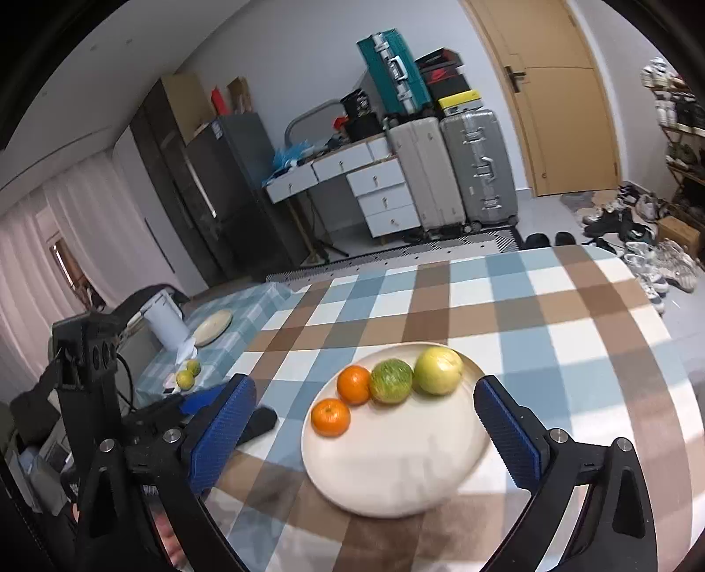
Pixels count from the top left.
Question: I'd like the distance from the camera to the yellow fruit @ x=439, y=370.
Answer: 0.24 m

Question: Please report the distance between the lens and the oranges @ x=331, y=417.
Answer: 0.26 m

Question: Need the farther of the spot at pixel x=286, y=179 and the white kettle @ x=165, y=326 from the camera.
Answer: the spot at pixel x=286, y=179

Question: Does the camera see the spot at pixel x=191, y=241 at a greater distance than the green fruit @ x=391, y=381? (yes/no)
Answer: yes

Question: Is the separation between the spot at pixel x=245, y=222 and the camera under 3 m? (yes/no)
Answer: yes

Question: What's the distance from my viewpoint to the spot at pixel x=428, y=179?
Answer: 1.47 m

